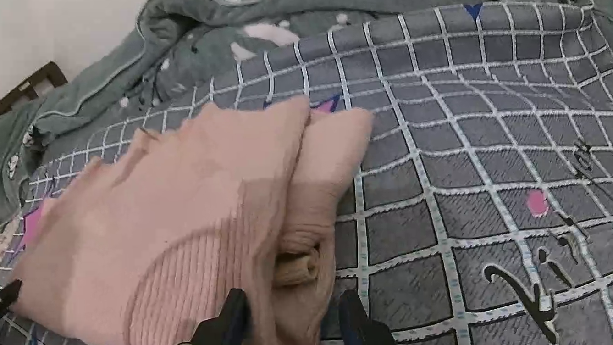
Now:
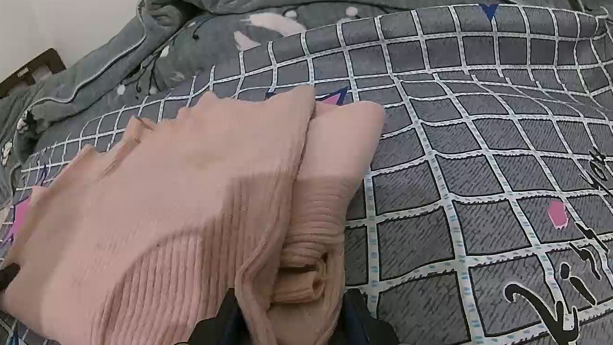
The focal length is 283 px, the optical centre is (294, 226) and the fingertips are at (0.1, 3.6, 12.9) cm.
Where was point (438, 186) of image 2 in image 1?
[421, 181]
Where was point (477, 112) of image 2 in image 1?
[461, 112]
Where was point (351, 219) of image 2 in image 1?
[342, 214]
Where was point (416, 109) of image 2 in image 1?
[403, 112]
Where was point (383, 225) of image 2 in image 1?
[371, 218]
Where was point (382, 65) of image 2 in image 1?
[372, 70]
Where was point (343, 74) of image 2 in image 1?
[336, 80]
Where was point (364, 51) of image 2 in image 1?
[355, 57]
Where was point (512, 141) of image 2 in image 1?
[495, 137]
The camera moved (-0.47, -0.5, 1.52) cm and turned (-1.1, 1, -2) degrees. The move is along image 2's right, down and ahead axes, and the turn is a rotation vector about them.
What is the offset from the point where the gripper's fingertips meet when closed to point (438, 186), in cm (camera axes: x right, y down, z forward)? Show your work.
In image 1: (421, 181)
Lens distortion: too large to triangulate
Depth: about 13.9 cm
Right of the camera: about 7.9 cm
Down from the camera: about -2.2 cm
From the fingertips = (right, down, depth) - fingertips = (7.9, -2.2, 13.9) - (0.1, 3.6, 12.9) = (7.8, -5.8, 1.0) cm
Between the fingers? no
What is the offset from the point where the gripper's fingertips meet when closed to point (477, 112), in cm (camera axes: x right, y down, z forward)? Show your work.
In image 1: (461, 112)
Lens distortion: too large to triangulate
Depth: about 17.3 cm
Right of the camera: about 14.2 cm
Down from the camera: about -8.8 cm
From the fingertips = (right, down, depth) - fingertips = (14.2, -8.8, 17.3) - (0.1, 3.6, 12.9) = (14.1, -12.4, 4.4) cm
Between the fingers? no
